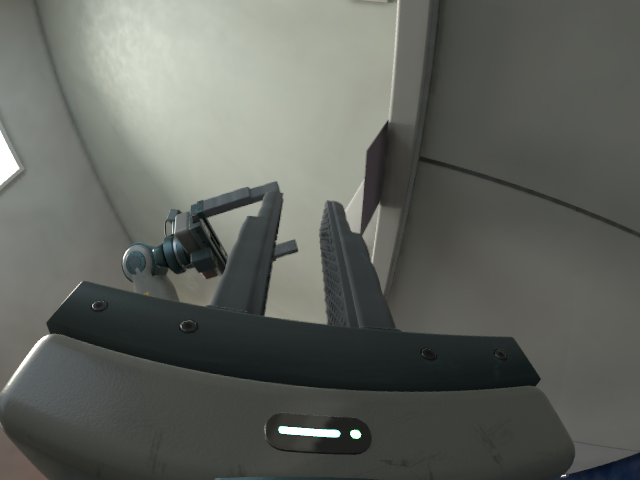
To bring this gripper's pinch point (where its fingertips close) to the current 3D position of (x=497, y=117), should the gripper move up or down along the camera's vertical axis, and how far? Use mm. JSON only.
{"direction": "up", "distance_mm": 64}

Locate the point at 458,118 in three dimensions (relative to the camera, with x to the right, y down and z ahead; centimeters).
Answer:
(9.4, -8.2, 19.8)

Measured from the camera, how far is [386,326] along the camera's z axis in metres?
0.100

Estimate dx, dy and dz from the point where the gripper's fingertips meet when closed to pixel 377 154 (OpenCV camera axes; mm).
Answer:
(50, -40, 4)

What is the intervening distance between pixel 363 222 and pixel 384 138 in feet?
0.202

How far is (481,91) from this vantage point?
0.581 feet

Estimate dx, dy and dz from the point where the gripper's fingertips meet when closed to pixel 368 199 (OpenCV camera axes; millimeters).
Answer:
(45, -11, 18)

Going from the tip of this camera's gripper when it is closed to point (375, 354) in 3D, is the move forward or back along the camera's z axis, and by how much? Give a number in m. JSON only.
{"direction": "back", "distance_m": 0.134}

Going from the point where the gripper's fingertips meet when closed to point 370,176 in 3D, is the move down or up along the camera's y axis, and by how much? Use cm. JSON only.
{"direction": "up", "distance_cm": 2.5}

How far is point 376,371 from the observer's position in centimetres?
6.8

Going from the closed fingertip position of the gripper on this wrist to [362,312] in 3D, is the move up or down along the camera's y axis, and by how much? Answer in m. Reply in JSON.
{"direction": "down", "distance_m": 0.040}

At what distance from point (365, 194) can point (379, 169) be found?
0.103 ft

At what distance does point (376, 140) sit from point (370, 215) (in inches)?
2.64

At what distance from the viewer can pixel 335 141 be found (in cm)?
82.6

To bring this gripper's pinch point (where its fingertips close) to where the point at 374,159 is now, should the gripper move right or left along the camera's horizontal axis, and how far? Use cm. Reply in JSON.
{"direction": "right", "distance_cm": 4.7}

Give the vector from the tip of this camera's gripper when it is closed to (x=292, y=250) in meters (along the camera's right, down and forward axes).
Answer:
(-0.037, 0.035, 0.374)

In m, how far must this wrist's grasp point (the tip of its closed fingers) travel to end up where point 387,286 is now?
0.169

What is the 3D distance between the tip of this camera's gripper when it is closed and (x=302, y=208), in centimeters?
85.9

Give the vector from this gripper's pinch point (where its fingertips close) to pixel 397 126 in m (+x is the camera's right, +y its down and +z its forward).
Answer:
(0.065, -0.061, 0.004)

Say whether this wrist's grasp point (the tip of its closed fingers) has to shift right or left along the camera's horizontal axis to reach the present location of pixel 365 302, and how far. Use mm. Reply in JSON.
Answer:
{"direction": "right", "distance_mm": 27}
